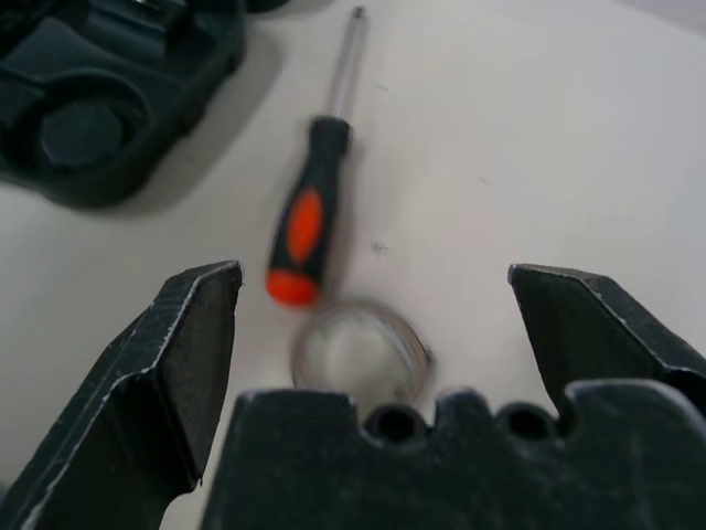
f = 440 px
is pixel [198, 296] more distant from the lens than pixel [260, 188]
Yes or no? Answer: no
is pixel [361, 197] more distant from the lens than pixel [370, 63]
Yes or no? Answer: no
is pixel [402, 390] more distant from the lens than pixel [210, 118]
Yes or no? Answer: no
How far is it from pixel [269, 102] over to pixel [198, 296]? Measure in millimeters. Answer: 175
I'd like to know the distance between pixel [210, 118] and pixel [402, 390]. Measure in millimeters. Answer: 158
